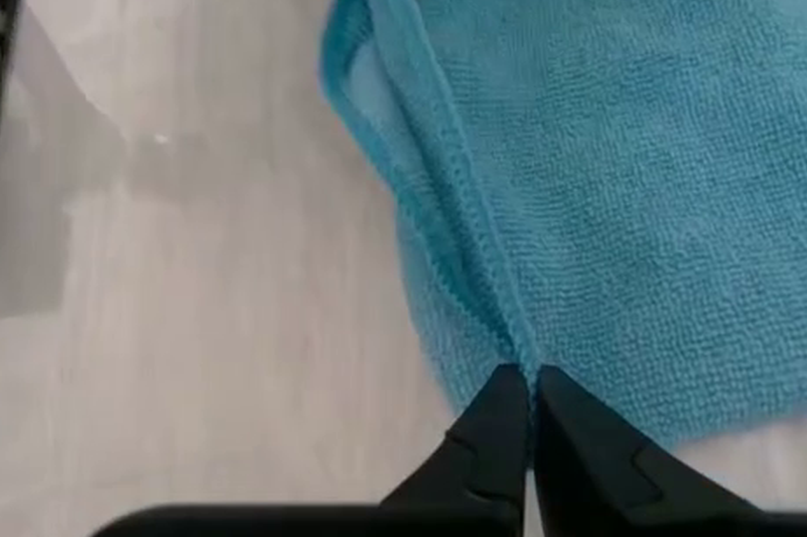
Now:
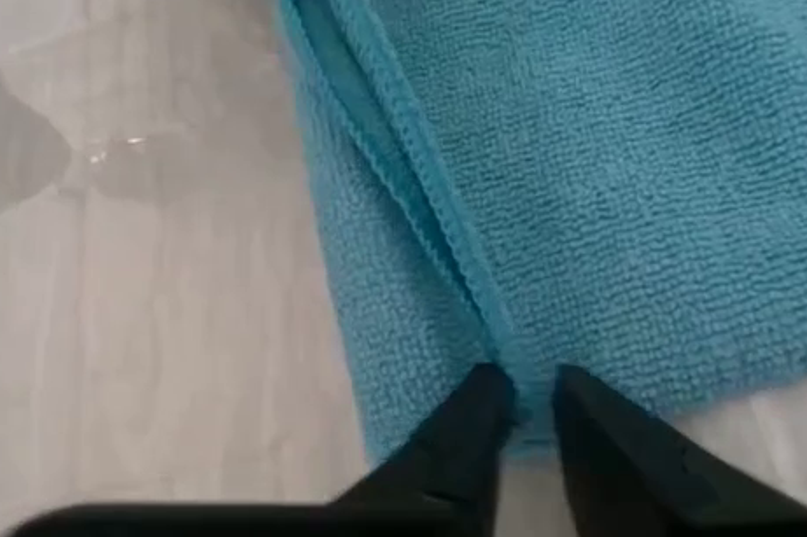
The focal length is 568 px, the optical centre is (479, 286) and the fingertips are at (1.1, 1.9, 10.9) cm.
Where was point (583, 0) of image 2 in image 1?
[668, 78]
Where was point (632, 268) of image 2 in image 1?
[725, 300]
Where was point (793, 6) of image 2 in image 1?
out of view
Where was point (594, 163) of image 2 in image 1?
[684, 215]
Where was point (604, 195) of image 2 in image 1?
[697, 240]
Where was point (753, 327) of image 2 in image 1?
out of view
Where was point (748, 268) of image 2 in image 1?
out of view
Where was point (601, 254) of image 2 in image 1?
[696, 287]
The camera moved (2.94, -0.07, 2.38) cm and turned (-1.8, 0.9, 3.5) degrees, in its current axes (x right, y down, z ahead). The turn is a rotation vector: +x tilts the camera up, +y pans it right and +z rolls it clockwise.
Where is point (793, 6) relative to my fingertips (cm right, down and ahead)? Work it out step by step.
Match in image 1: out of view, so can't triangulate
Depth ≈ 12.2 cm
Right of the camera = (x − centre x) × depth ÷ focal length = (793 − 479) × 12.2 ÷ 568 = 6.7 cm
Down from the camera = (y − centre y) × depth ÷ focal length = (6 − 286) × 12.2 ÷ 568 = -6.0 cm
From the fingertips = (right, down, depth) − fingertips = (6.7, -6.0, 12.2) − (1.1, 1.9, 10.9) = (5.6, -7.9, 1.3) cm
If I closed now, would that point be between the fingertips? no
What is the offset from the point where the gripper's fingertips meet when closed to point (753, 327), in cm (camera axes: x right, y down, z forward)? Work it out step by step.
Match in image 1: out of view, so can't triangulate
Depth ≈ 10.5 cm
Right of the camera = (x − centre x) × depth ÷ focal length = (753 − 479) × 10.5 ÷ 568 = 5.1 cm
Down from the camera = (y − centre y) × depth ÷ focal length = (327 − 286) × 10.5 ÷ 568 = 0.8 cm
From the fingertips = (right, down, depth) − fingertips = (5.1, 0.8, 10.5) − (1.1, 1.9, 10.9) = (4.0, -1.1, -0.4) cm
If I closed now, would that point be between the fingertips? maybe
